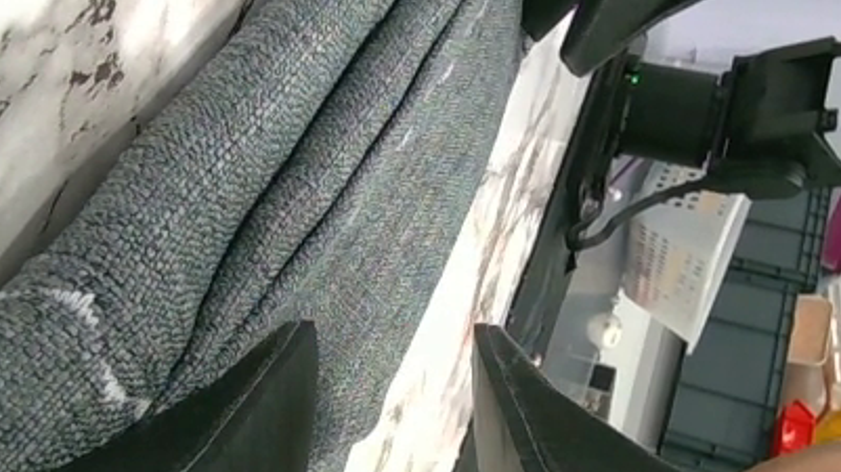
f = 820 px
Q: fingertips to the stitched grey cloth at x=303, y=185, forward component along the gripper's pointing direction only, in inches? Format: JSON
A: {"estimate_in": 0.4}
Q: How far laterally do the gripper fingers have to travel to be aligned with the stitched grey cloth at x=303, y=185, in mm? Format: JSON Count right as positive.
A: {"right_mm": -12}
